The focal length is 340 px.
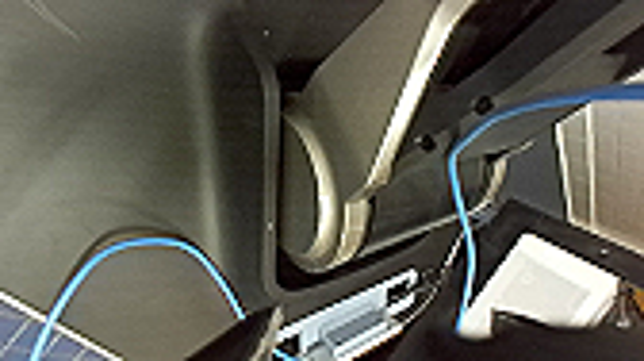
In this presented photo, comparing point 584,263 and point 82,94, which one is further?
point 584,263

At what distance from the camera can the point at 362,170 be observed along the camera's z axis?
180mm

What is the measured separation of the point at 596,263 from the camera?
854 mm

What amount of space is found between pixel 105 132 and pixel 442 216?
241 mm

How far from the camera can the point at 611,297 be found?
0.811 m

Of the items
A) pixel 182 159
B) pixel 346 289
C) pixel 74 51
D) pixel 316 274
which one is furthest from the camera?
pixel 346 289

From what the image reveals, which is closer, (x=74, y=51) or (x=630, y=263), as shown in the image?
(x=74, y=51)

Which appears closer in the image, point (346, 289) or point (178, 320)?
point (178, 320)

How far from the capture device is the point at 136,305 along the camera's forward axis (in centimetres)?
23.5

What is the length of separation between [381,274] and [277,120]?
245 mm

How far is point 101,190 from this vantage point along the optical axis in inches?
8.06

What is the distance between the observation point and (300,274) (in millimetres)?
305

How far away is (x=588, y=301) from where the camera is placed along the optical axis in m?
0.827

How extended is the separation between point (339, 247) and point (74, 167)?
0.160m

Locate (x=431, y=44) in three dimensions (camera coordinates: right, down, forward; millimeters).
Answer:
(48, -61, 143)

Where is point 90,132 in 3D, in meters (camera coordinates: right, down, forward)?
(-0.129, -0.033, 0.194)

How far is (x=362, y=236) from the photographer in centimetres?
21.3

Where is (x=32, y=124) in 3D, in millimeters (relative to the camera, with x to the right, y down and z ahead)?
(-150, -34, 179)

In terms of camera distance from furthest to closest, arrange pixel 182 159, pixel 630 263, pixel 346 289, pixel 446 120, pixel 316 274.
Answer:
pixel 630 263
pixel 346 289
pixel 316 274
pixel 182 159
pixel 446 120

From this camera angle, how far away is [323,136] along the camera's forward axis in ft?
0.647

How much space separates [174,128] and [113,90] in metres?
0.039

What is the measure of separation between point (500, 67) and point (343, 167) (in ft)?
0.290

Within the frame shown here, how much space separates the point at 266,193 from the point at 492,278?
91.0cm
